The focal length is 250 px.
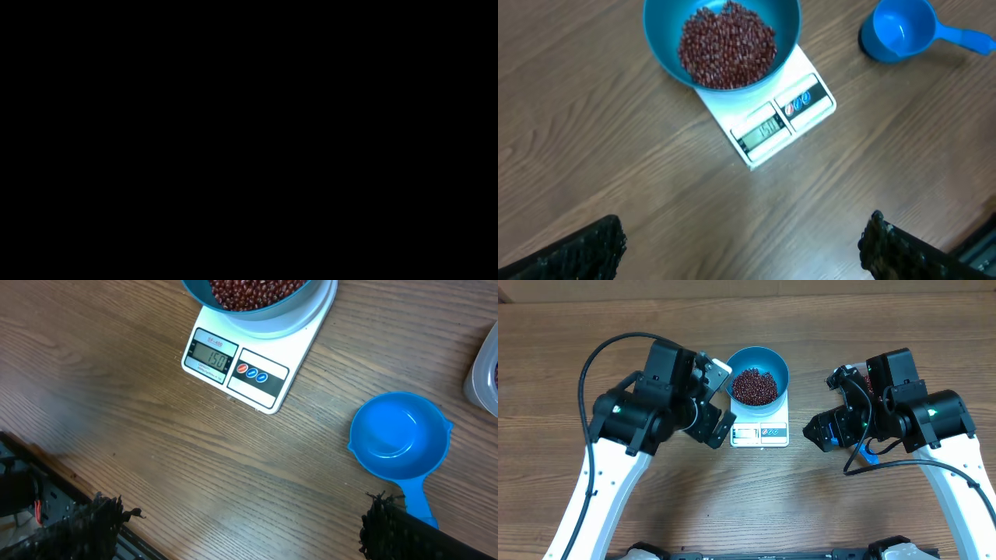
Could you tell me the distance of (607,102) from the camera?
35.8 cm

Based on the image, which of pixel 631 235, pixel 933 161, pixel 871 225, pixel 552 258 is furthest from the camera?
pixel 933 161

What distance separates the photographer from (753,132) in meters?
0.34

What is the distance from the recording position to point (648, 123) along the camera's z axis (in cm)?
35.8

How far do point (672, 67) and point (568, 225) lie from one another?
0.858 feet

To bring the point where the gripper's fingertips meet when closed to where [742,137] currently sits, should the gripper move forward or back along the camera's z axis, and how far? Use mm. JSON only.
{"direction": "forward", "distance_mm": 247}

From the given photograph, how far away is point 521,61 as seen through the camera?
1.175ft

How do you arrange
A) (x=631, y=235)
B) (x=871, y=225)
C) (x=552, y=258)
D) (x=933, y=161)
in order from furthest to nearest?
(x=933, y=161) > (x=631, y=235) > (x=871, y=225) > (x=552, y=258)

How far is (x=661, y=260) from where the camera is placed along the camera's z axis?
1.130 feet

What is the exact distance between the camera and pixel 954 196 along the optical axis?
36.8cm

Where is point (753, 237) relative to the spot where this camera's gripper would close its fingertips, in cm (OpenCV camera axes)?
(0.8, 10.1, 25.7)

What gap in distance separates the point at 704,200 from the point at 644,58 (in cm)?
22.2

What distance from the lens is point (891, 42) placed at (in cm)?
37.9

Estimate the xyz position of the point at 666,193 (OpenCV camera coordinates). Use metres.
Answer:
(-0.113, 0.073, 0.352)

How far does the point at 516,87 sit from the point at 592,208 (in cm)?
20.4

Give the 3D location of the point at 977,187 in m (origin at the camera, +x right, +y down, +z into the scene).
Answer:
(0.340, 0.070, 0.371)

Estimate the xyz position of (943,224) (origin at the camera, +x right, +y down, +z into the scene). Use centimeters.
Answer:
(28.6, 12.2, 36.5)

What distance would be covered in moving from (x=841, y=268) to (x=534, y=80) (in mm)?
511

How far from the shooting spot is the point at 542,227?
13.43 inches

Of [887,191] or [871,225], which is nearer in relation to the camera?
[871,225]

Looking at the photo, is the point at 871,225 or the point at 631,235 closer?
the point at 871,225

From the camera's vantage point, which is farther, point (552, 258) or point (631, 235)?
point (631, 235)

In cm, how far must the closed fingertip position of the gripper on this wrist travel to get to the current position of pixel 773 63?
25.0

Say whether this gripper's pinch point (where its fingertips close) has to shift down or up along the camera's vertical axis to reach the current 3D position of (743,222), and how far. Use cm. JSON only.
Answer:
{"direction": "down", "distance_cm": 8.1}

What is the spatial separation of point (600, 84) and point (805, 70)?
290mm

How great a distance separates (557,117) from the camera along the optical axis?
0.35m

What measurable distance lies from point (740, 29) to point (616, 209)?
29.3cm
